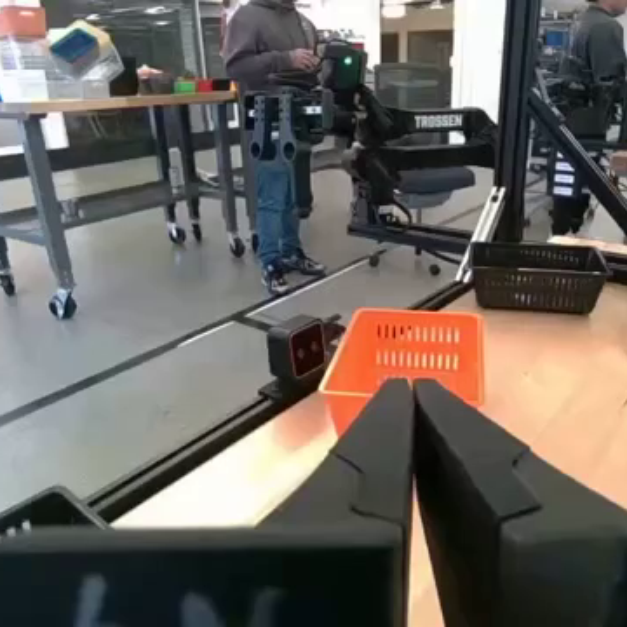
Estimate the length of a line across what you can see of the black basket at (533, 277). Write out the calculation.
True span ≈ 14.2 cm
Edge pixels: (472, 272), (604, 282)
Apparent span = √((604 - 472)² + (282 - 272)²) = 132 px
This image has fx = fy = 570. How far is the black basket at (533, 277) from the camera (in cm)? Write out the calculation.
Depth = focal length × true span / apparent span = 570 × 14.2 / 132 = 61.3 cm
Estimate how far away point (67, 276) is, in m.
2.729
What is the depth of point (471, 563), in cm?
7.4
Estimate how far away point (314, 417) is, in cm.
45.7
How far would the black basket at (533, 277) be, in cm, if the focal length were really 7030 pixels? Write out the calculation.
Depth = focal length × true span / apparent span = 7030 × 14.2 / 132 = 756.3 cm
